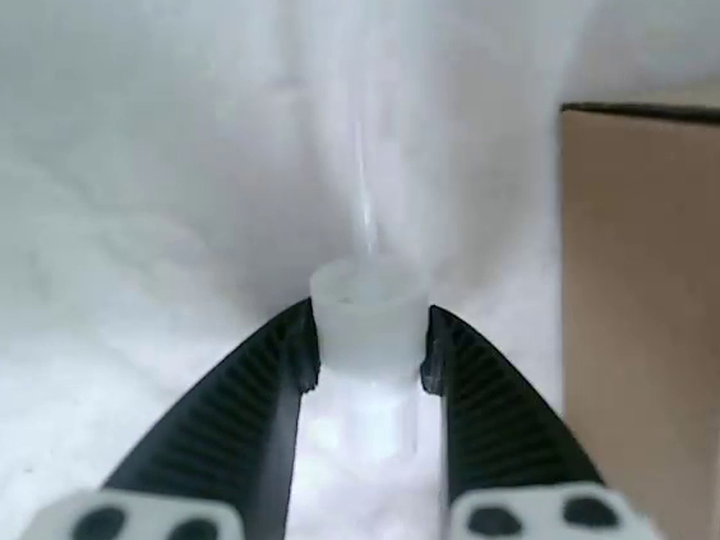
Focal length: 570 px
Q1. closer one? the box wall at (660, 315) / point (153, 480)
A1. Point (153, 480).

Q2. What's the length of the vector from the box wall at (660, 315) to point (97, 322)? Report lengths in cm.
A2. 13.0 centimeters.

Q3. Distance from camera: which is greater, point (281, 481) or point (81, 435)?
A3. Point (81, 435).

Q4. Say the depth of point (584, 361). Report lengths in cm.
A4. 16.1 centimeters.

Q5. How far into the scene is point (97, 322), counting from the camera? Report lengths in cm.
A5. 14.2 centimeters.

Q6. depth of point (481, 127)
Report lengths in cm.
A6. 14.4 centimeters.

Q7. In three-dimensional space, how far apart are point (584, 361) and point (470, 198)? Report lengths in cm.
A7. 5.8 centimeters.

